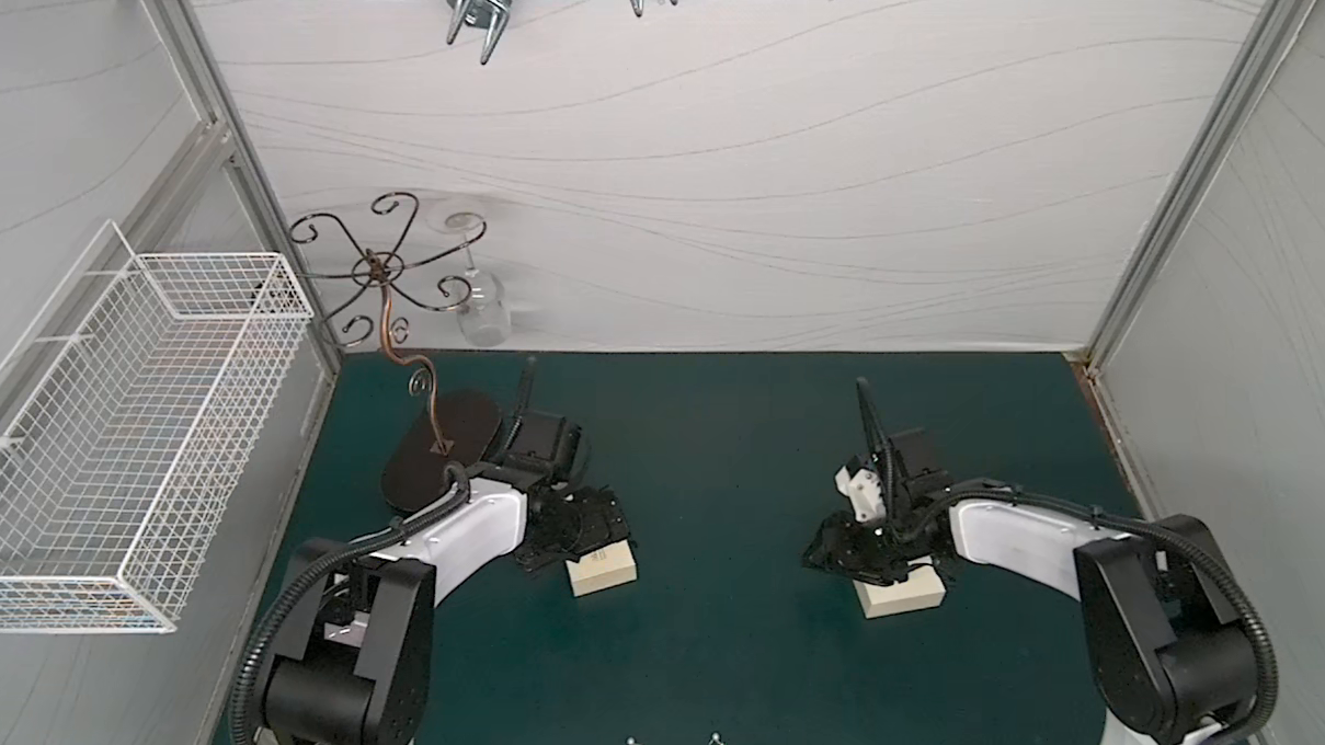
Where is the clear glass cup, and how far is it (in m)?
(486, 318), 1.015 m
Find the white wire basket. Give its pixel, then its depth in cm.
(93, 482), 69.5 cm
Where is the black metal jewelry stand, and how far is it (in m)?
(380, 267), 0.884 m
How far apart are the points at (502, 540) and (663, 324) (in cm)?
61.8
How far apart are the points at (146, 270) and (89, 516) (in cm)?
25.6
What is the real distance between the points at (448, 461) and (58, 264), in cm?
49.3
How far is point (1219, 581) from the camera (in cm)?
53.7
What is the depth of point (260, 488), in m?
1.047
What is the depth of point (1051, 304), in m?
1.220
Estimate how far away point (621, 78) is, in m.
0.932
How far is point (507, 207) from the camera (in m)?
1.063
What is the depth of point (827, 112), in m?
0.972
